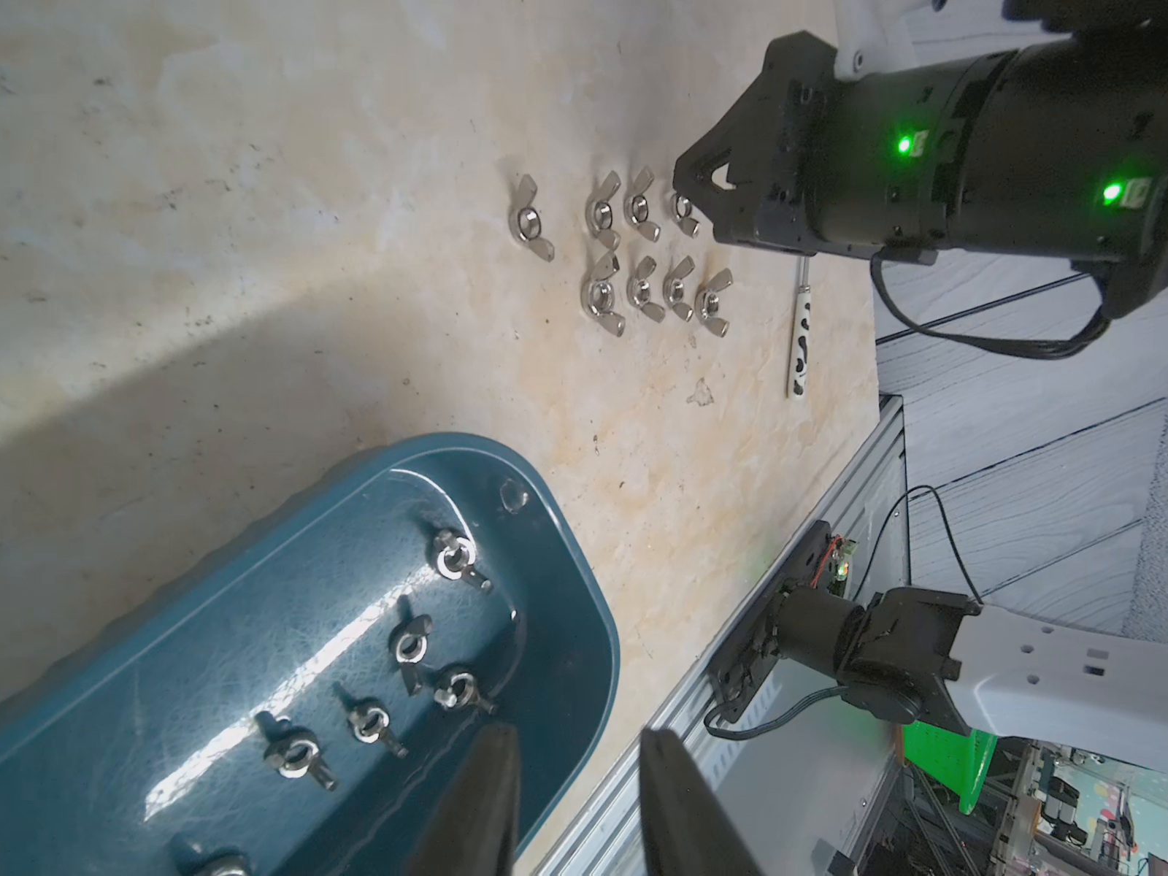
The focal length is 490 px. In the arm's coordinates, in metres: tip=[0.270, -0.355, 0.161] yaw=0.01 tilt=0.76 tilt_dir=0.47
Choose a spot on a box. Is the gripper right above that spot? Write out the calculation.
Box: at (273, 666)
Where the gripper would land: (340, 549)
Gap right in the picture ≈ -0.026 m
Gap up in the picture ≈ -0.039 m
Picture right, in the arm's axes = (cos(yaw), sin(yaw)) = (cos(0.01), sin(0.01)) = (1.000, 0.010)
Picture up, in the arm's axes = (-sin(yaw), cos(yaw)) = (-0.010, 1.000)
Move = gap right × picture right + gap up × picture up = -0.026 × (1.000, 0.010) + (-0.039) × (-0.010, 1.000) = (-0.026, -0.039) m
New position = tip + move = (0.270, -0.355) + (-0.026, -0.039) = (0.244, -0.394) m
Length of the move = √((-0.026)² + (-0.039)²) = 0.047 m
Lined up (within 0.02 m)? 0.047 ≥ 0.02, so no
